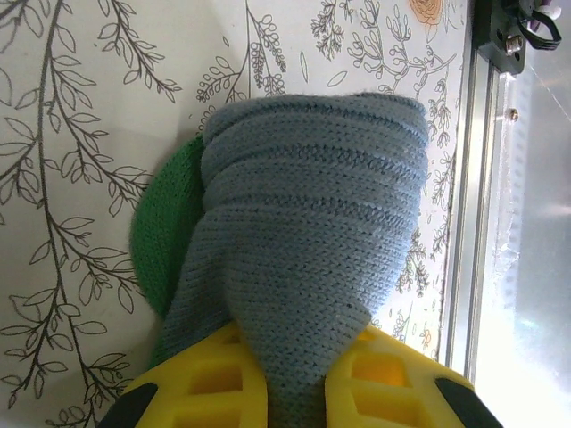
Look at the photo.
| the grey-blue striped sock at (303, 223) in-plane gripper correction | Right 0.1 cm, up 4.0 cm. |
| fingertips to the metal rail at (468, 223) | 18.4 cm. |
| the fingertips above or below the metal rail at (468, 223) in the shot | Below. |
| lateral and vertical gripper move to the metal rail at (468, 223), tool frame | Right 11.8 cm, down 3.4 cm. |
